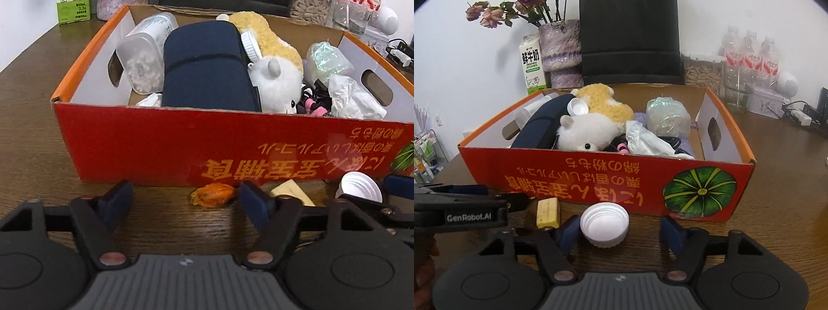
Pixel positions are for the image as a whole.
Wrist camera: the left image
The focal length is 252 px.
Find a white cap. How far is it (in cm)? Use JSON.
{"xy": [357, 186], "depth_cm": 15.6}
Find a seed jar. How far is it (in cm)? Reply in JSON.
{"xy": [310, 3], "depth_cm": 43.0}
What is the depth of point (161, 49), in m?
0.228
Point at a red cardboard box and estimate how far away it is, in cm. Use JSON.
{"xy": [156, 144], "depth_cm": 13.9}
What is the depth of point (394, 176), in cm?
15.1
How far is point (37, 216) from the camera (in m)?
0.077
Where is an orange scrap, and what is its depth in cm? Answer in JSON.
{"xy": [213, 194], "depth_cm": 15.6}
